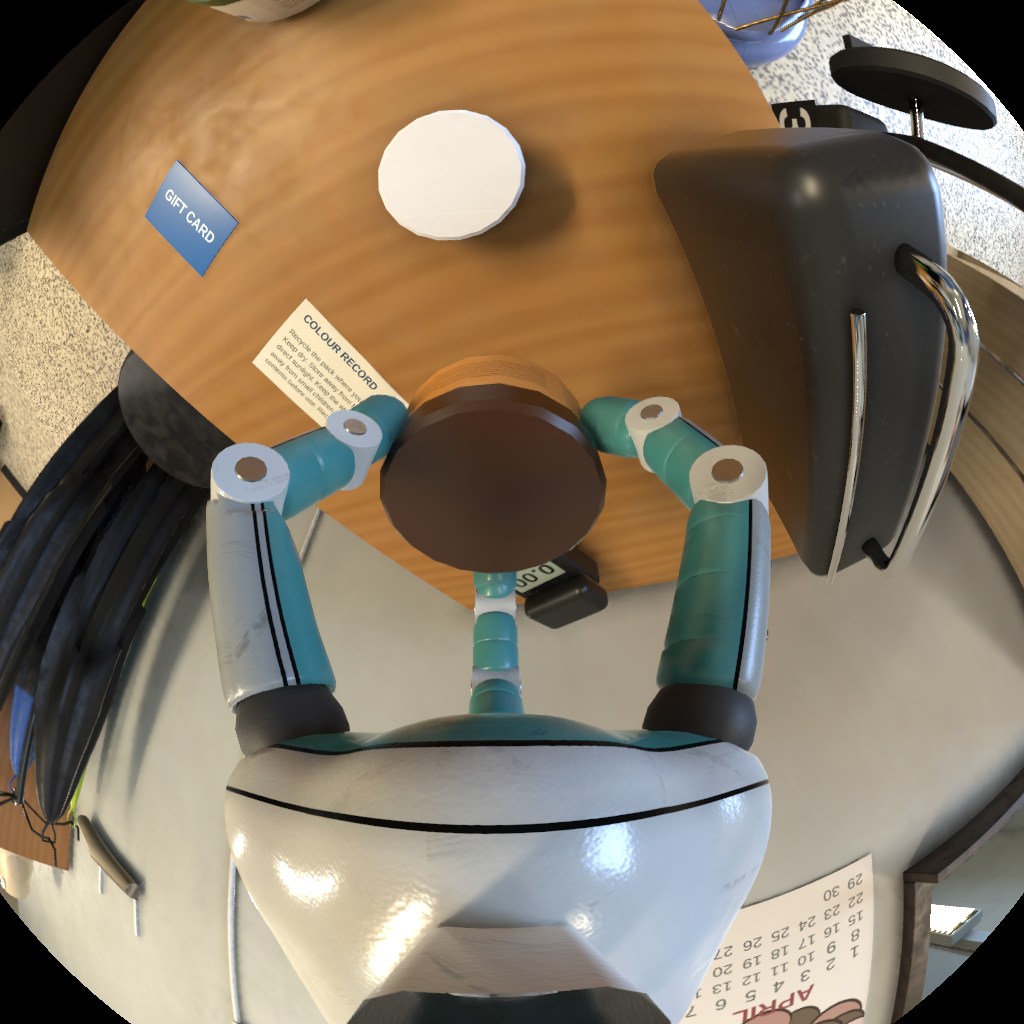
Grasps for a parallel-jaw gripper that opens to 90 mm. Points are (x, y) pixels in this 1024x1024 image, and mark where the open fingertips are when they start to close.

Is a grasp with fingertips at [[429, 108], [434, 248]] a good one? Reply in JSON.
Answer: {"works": true}

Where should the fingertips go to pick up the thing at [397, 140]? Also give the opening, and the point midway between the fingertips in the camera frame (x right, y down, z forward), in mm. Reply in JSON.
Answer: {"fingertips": [[431, 244], [485, 109]], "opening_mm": 90, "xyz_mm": [-31, -186, 154]}

